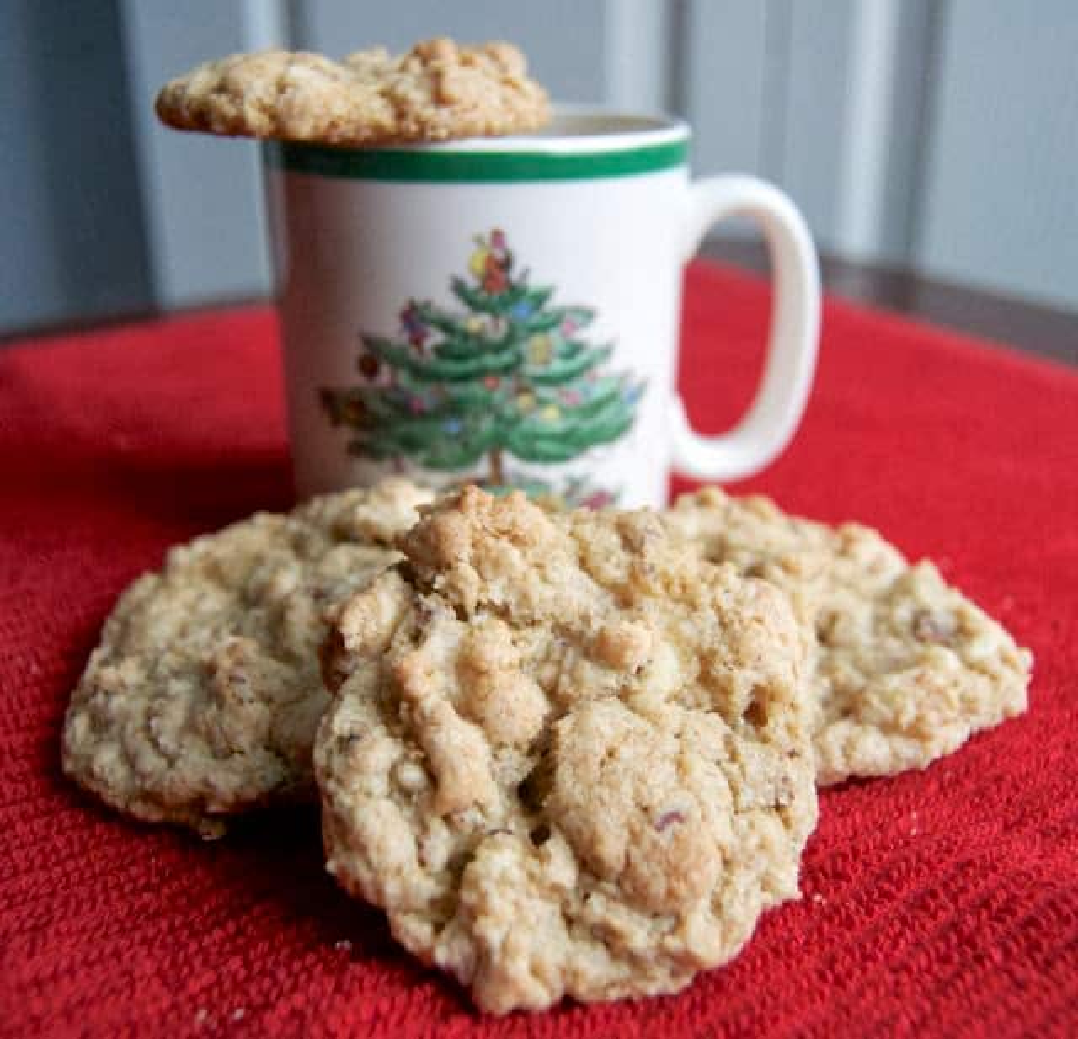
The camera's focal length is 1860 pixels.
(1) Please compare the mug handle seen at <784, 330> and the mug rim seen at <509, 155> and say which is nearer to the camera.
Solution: The closer one is the mug rim.
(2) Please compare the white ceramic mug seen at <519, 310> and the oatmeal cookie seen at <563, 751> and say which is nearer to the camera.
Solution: The closer one is the oatmeal cookie.
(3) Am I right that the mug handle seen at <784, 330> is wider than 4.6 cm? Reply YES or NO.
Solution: NO
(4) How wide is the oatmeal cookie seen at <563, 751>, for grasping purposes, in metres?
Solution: About 0.076 m, judging by the image.
